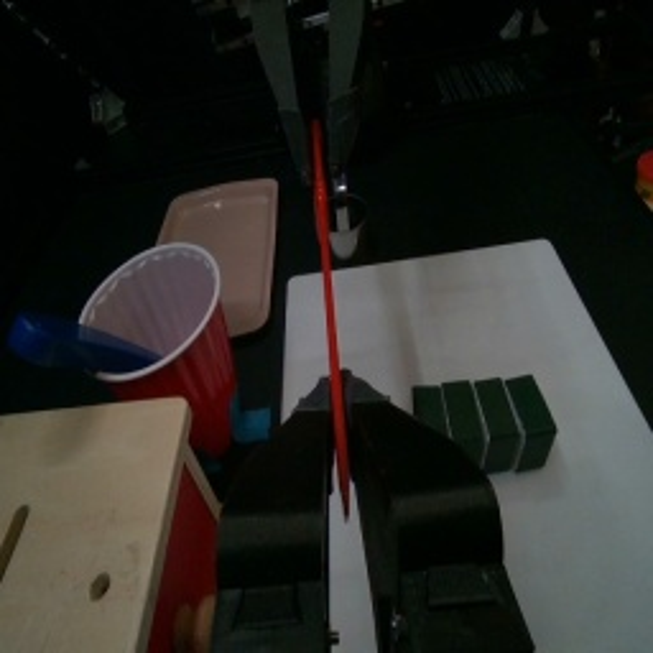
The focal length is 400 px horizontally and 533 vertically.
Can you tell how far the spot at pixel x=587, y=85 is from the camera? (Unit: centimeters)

About 59 cm.

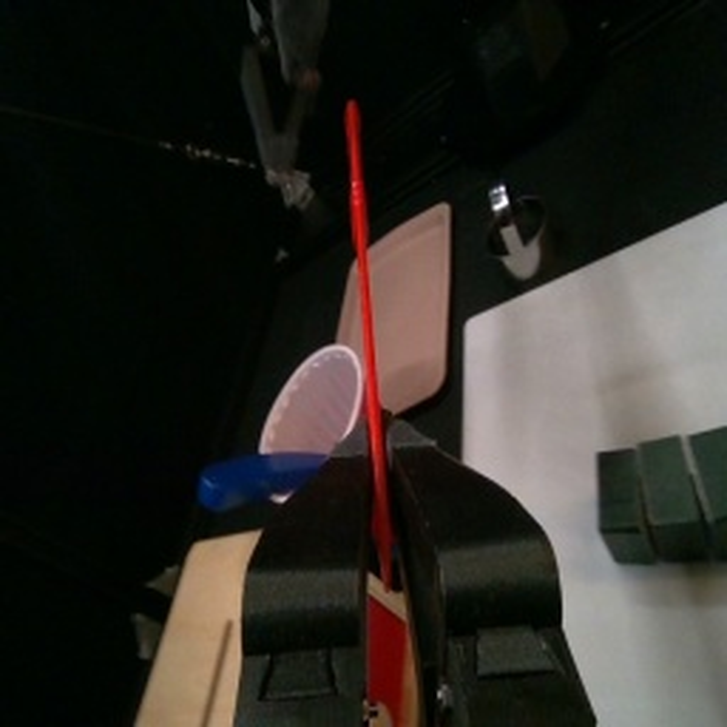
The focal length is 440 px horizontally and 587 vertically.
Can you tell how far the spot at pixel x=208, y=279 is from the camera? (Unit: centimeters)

About 71 cm.

